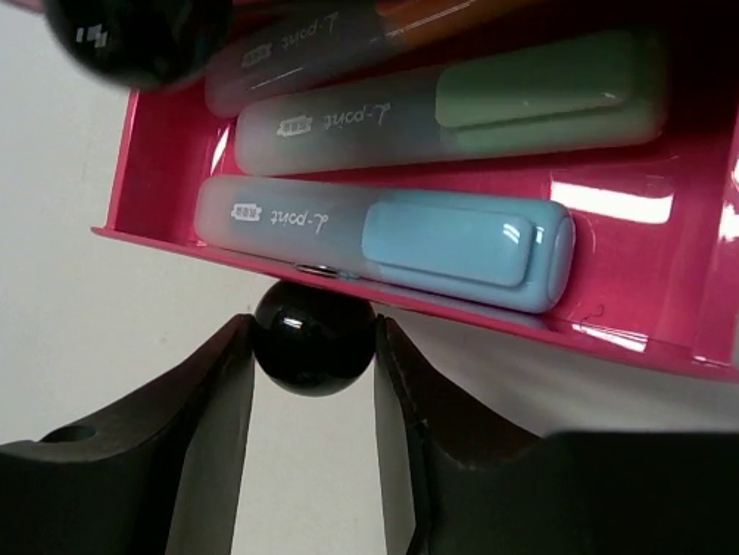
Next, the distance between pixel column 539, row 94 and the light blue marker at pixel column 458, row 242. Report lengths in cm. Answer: About 3.4 centimetres
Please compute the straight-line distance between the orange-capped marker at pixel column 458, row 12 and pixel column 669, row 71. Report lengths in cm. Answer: About 4.3 centimetres
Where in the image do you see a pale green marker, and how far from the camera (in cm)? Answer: column 546, row 90, 11.5 centimetres
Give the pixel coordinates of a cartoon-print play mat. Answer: No cartoon-print play mat in this image
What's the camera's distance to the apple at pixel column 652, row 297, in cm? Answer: No apple in view
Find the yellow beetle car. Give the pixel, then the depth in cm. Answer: No yellow beetle car visible
